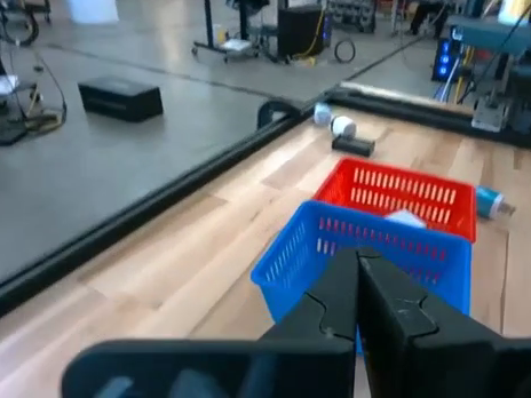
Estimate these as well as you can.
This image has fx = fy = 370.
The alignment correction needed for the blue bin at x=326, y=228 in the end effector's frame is 0.6 centimeters left and 9.4 centimeters down.
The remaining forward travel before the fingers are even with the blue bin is 22.5 centimeters.
